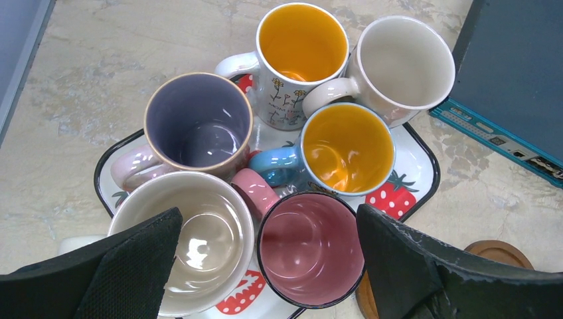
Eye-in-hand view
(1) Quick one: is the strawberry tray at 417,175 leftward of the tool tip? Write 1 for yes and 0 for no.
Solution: 0
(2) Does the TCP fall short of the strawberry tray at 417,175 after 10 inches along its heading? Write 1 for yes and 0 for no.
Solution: 0
